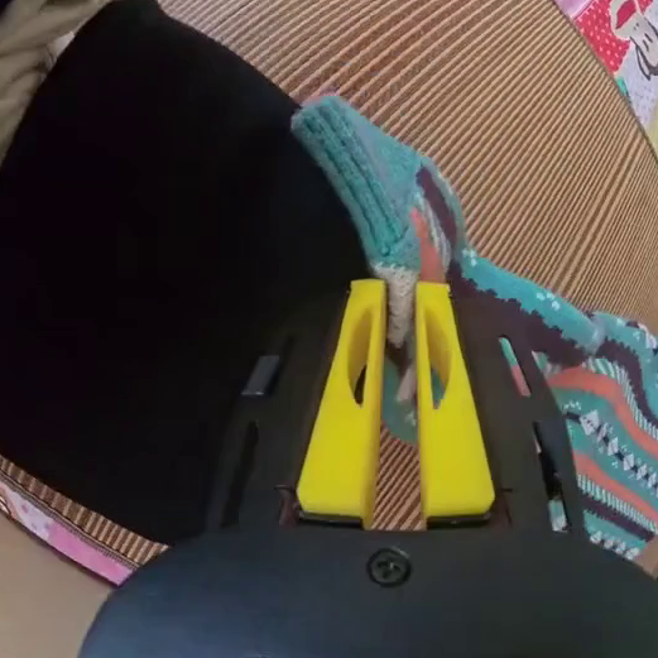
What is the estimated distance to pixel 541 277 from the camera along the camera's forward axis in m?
0.374

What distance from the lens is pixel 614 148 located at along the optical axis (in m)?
0.365

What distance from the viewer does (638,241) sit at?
0.406 metres

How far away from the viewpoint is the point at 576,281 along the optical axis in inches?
15.37

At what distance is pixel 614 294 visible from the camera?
16.19 inches

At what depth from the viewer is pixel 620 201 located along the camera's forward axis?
15.18 inches
